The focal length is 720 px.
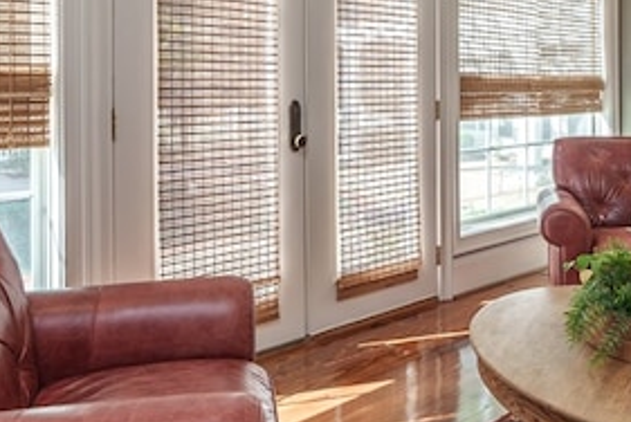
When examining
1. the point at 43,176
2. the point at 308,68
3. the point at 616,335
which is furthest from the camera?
the point at 308,68

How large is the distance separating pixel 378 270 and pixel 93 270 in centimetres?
144

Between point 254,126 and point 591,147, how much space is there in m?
1.78

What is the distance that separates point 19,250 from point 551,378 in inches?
69.1

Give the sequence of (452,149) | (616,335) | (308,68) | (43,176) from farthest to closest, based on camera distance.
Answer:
(452,149) → (308,68) → (43,176) → (616,335)

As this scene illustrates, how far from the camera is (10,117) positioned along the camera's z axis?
7.52 ft

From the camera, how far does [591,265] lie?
176cm

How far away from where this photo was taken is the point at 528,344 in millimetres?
1823

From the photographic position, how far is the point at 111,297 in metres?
1.84

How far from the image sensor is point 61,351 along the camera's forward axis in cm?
179

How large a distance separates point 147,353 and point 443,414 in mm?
1160

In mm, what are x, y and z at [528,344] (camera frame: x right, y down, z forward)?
(536, 329, 1823)

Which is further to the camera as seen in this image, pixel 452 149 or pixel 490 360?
pixel 452 149

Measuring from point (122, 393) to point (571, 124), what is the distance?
148 inches

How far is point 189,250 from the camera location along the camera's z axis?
2811mm

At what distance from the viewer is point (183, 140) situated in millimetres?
2729

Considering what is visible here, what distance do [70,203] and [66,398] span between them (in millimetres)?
962

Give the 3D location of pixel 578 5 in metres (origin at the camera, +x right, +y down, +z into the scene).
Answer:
(1.67, -1.31, 4.40)

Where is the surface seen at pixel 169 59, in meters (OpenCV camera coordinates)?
(-0.54, -0.57, 2.65)

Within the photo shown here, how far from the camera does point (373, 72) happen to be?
3.32 m

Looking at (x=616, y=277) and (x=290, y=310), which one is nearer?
(x=616, y=277)

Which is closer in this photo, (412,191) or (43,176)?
(43,176)

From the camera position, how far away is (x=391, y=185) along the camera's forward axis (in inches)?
137
